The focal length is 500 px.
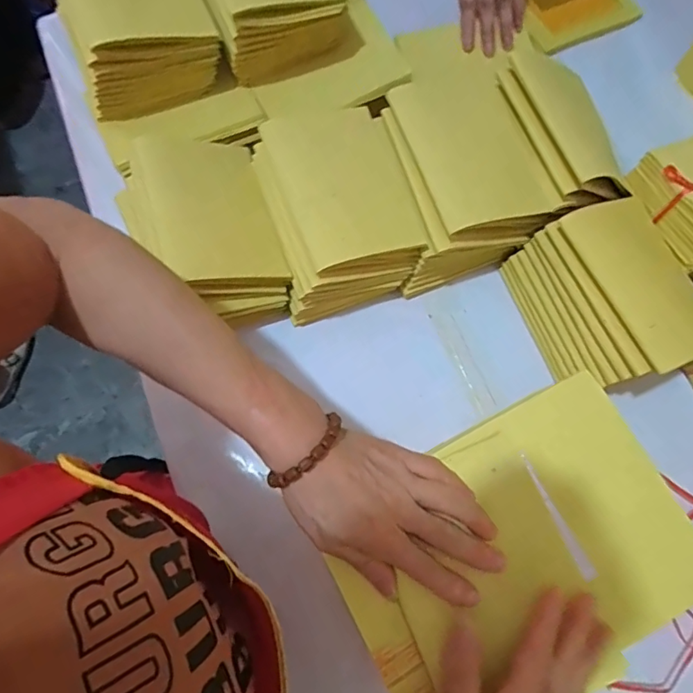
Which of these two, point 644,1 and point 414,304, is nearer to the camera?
point 414,304

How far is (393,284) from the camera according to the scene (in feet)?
1.69

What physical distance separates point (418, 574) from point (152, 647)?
176 mm

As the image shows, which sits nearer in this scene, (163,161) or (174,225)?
(163,161)

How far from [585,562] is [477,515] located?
0.08 metres

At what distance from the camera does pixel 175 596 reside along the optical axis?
0.21 m

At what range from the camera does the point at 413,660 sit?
1.032ft

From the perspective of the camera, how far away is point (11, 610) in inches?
6.36

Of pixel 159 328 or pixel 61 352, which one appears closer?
pixel 159 328

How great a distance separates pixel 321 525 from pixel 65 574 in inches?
5.87

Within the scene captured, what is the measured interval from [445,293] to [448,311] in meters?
0.02

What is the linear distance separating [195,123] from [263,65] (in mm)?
94

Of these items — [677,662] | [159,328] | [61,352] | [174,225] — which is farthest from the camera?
[61,352]

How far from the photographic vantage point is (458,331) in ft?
1.81

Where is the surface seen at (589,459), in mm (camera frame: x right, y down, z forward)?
(167, 78, 348)

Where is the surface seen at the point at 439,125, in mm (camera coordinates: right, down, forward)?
(98, -233, 529)

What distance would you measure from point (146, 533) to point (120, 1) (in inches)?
22.82

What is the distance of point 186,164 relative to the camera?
0.54 metres

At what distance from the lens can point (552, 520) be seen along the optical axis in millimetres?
339

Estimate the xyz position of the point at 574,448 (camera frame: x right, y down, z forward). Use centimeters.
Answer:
(15.8, 7.1, 35.0)

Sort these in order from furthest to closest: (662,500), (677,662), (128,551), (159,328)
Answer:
(677,662), (662,500), (159,328), (128,551)

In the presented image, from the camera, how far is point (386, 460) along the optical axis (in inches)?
12.87

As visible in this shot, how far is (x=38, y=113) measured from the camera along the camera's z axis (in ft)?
5.60
